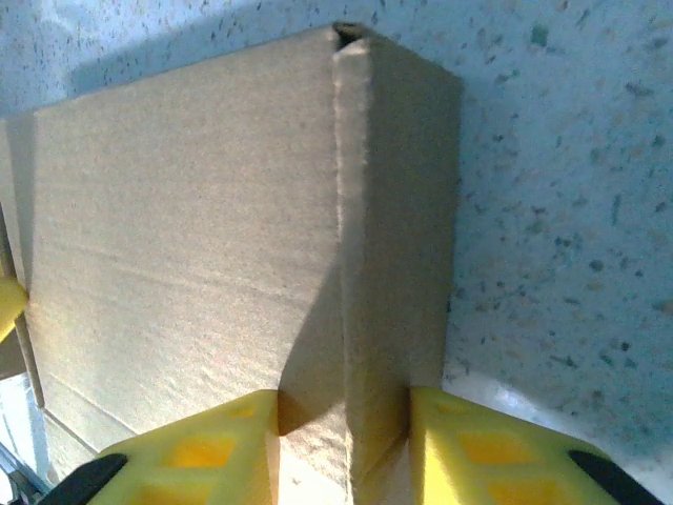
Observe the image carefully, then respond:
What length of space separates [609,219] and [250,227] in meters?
0.072

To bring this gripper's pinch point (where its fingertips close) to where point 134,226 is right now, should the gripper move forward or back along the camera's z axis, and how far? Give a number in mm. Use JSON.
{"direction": "forward", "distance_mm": 23}

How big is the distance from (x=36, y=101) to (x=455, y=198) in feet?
0.849

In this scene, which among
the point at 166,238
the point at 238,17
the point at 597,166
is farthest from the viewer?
the point at 238,17

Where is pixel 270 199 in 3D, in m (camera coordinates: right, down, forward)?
(-0.013, -0.011, 0.081)

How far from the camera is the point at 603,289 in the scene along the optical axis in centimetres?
8.3

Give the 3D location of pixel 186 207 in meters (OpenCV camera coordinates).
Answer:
(-0.036, -0.012, 0.099)

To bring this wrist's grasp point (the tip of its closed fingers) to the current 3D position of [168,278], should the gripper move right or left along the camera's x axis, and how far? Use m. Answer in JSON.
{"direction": "left", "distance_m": 0.047}

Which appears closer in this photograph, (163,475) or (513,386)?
(163,475)

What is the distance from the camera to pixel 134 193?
0.112 m

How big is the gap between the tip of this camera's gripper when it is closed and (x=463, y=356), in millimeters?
34

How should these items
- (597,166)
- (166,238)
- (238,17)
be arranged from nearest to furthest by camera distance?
(597,166), (166,238), (238,17)

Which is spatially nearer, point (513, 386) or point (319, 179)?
point (319, 179)

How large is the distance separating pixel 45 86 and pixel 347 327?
0.810 ft

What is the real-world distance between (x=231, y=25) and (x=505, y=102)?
0.092 m

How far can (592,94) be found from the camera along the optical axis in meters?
0.078

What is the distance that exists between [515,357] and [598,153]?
4.8cm

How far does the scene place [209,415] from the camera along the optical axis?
77 mm

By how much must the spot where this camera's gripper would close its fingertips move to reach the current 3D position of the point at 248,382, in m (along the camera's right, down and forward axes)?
(-0.022, -0.005, 0.004)

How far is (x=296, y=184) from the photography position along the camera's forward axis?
0.076 meters

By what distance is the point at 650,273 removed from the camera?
0.078 metres

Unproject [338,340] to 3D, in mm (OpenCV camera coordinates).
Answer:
(0, 16, 77)

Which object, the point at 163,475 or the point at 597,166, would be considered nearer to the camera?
the point at 163,475

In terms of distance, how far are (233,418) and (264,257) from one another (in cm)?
3.2

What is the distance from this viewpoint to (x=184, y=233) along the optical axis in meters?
0.102

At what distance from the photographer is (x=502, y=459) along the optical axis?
7.0cm

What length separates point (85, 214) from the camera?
0.133m
